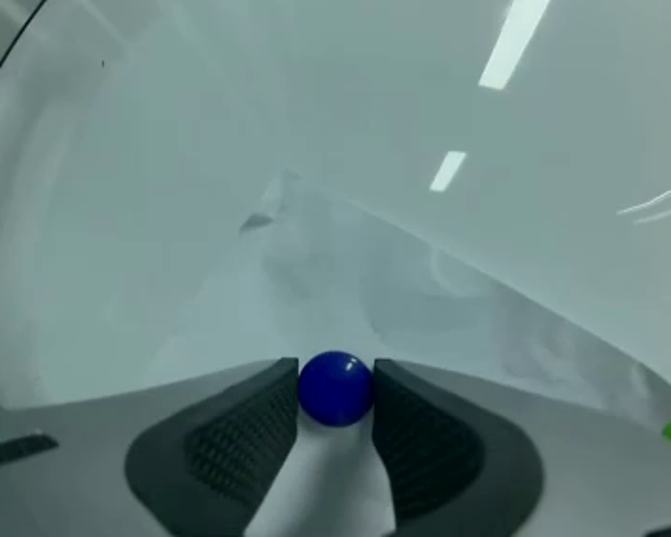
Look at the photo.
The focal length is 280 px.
(1) Depth reading at the blue magnet @ (335, 386)?
[A] 117 mm [B] 25 mm [C] 54 mm [D] 12 mm
Solution: A
(2) Which one is closer to the lens, the surface at (138, 110) or the surface at (382, 171), in this image?
[A] the surface at (138, 110) [B] the surface at (382, 171)
Solution: B
(3) From where this photo was taken, how far away is the surface at (469, 51)?
[A] 117 mm [B] 196 mm
Solution: A
(4) Estimate the camera's range to the surface at (535, 208).
[A] 219 mm [B] 109 mm
Solution: B
(5) From the camera, how far is the surface at (492, 31)?
[A] 54 mm [B] 25 mm [C] 116 mm
Solution: C
